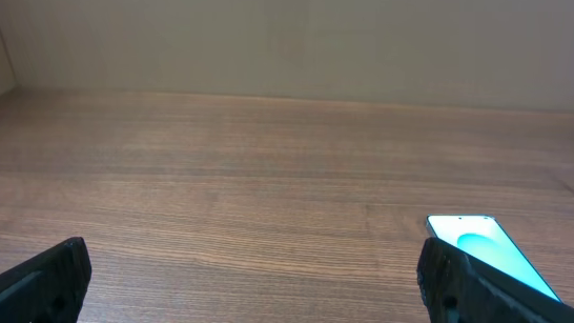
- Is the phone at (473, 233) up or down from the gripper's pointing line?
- down
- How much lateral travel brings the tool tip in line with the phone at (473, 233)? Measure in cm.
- 20.8 cm right
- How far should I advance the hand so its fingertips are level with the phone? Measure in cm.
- 18.1 cm
